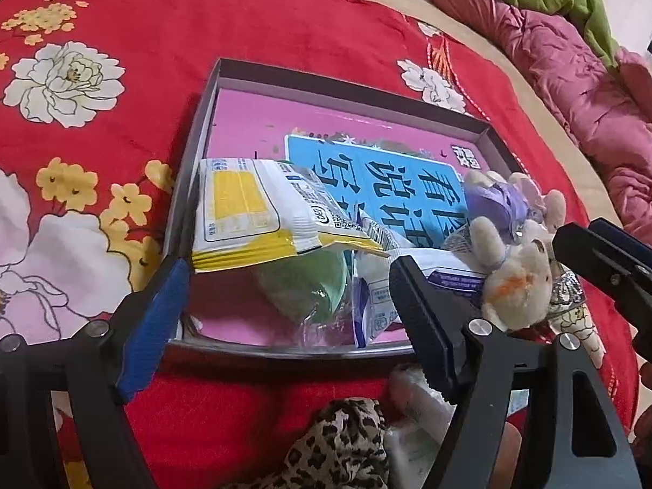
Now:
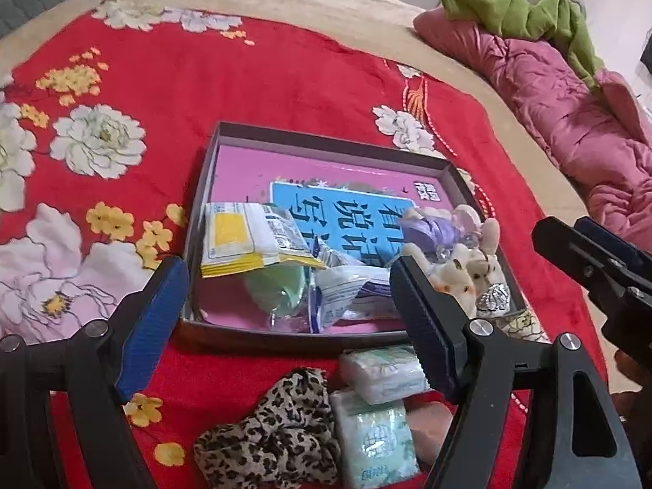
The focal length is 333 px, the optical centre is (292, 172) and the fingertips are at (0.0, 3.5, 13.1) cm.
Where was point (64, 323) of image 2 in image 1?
out of view
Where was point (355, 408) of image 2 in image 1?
[417, 449]
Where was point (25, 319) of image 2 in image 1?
out of view
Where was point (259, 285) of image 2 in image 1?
[283, 281]
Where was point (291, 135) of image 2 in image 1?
[309, 78]
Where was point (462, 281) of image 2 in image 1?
[544, 268]
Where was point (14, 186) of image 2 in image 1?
out of view
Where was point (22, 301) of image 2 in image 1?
out of view
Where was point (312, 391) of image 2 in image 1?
[366, 438]
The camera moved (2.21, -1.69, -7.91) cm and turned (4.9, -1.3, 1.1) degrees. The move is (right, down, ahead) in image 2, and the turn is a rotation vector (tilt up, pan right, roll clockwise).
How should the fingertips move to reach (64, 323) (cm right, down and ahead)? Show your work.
In image 1: out of view, so can't triangulate
Estimated depth: about 16.4 cm
Right of the camera: about -14.9 cm
Down from the camera: about 9.9 cm
Offset = (right, down, depth) - fingertips = (-14.9, 9.9, 16.4) - (0.0, 3.5, 13.1) = (-14.9, 6.4, 3.3) cm
Between the fingers? no
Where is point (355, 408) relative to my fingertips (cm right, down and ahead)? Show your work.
In image 1: (417, 449)
Lens distortion: too large to triangulate
Estimated depth: about 17.3 cm
Right of the camera: about 4.1 cm
Down from the camera: about 15.2 cm
Offset = (right, down, depth) - fingertips = (4.1, 15.2, 17.3) - (0.0, 3.5, 13.1) = (4.1, 11.7, 4.2) cm
Between the fingers? no
